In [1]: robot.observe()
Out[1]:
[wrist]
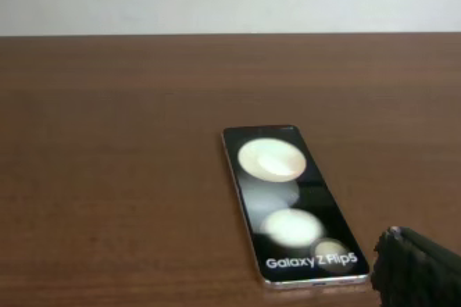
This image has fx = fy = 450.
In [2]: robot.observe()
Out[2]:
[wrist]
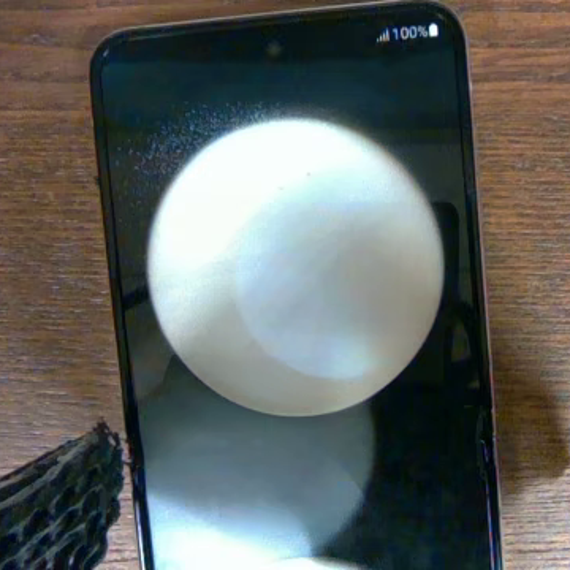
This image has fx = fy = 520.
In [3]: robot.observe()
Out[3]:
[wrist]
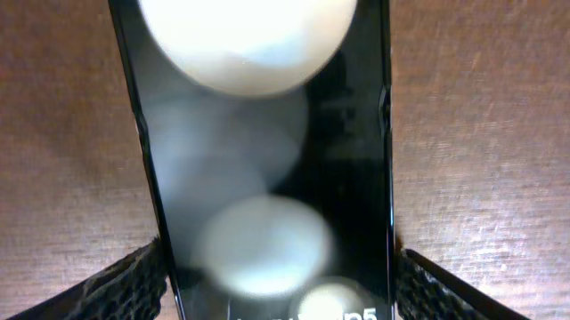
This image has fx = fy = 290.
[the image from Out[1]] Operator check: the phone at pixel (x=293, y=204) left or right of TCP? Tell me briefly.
Right!
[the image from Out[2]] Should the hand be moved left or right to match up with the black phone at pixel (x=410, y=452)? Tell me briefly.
Hmm, right.
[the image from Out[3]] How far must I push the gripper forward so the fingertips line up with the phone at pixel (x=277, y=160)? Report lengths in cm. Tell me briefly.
Something like 0.6 centimeters.
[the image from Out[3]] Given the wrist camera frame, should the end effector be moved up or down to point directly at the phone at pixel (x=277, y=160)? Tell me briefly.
Go up.
